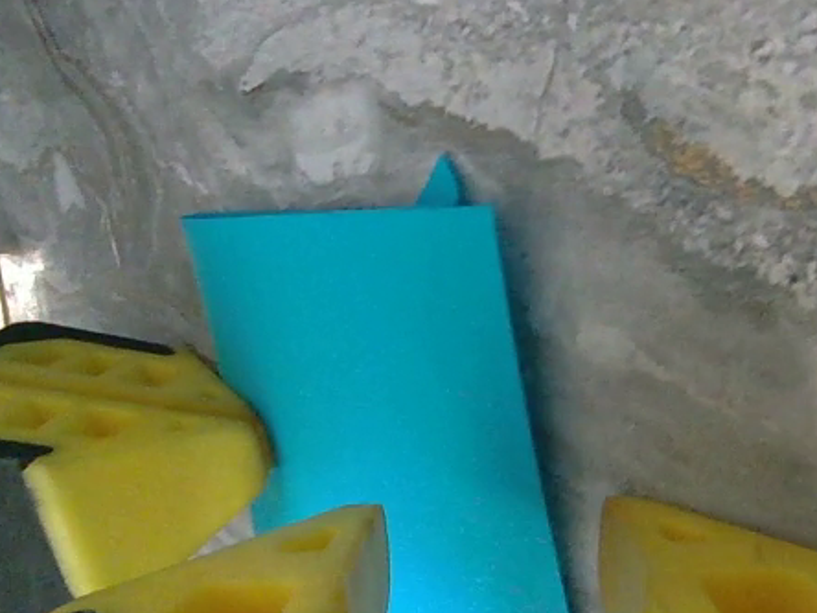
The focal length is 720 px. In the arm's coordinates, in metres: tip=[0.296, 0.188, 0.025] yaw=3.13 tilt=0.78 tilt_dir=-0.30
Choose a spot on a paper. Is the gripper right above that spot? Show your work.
Paper: pixel (387, 391)
Spot straight below the gripper: (540, 506)
Error right in the picture ≈ -0.029 m
Error up in the picture ≈ 0.010 m
Picture right, in the arm's axes = (cos(yaw), sin(yaw)) = (cos(3.13), sin(3.13)) = (-1.000, 0.012)
Picture up, in the arm's axes = (-sin(yaw), cos(yaw)) = (-0.012, -1.000)
Move = error right × picture right + error up × picture up = -0.029 × (-1.000, 0.012) + 0.010 × (-0.012, -1.000) = (0.029, -0.010) m
New position = tip + move = (0.296, 0.188) + (0.029, -0.010) = (0.325, 0.178) m
Distance to move = √(0.029² + (-0.010)²) = 0.031 m
Lined up (within 0.02 m)? 0.031 ≥ 0.02, so no
